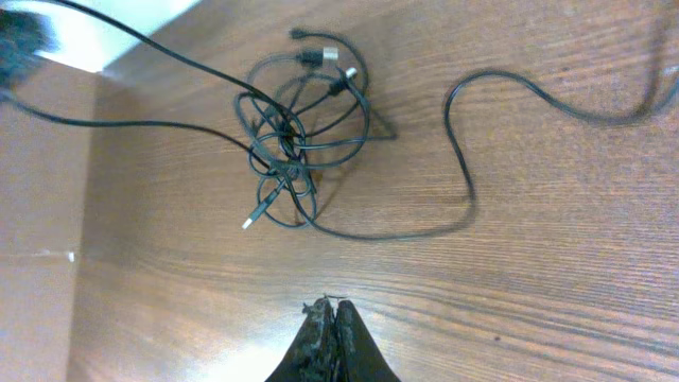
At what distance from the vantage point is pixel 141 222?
0.576 m

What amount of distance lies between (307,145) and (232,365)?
0.266m

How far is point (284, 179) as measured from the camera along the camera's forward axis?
356 mm

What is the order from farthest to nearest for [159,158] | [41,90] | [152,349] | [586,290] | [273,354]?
[41,90], [159,158], [152,349], [273,354], [586,290]

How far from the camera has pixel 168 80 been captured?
572mm

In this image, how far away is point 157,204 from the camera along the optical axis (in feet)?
1.790

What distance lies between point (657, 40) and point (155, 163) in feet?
2.001

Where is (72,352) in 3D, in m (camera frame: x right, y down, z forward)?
(-0.550, 0.339, 0.711)

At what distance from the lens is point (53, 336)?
710mm

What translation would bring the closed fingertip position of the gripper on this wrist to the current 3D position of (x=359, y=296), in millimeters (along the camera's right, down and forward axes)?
(20, 58, 205)

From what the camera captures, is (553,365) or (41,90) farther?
(41,90)

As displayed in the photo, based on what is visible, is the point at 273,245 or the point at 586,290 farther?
the point at 273,245

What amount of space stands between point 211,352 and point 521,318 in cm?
35.6

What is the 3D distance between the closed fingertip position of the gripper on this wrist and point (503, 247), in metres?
0.179

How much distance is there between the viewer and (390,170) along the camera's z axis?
293mm

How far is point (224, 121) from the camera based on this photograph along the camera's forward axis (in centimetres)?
45.6

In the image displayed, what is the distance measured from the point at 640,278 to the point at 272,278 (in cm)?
30.1

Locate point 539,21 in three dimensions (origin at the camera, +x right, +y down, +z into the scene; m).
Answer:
(0.139, -0.116, 0.234)

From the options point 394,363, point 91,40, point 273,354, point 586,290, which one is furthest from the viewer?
point 91,40

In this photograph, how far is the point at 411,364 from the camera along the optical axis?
265mm

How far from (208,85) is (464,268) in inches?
16.61

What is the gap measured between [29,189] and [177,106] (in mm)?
421

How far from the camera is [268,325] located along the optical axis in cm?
36.3

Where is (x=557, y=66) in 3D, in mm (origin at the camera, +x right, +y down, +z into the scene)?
(145, -82, 225)

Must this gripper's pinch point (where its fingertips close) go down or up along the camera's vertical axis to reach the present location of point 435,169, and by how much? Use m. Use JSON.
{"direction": "up", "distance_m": 0.051}

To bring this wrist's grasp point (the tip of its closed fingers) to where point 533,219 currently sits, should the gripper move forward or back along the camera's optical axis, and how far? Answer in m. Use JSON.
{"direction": "forward", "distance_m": 0.129}

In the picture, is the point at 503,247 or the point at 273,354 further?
the point at 273,354
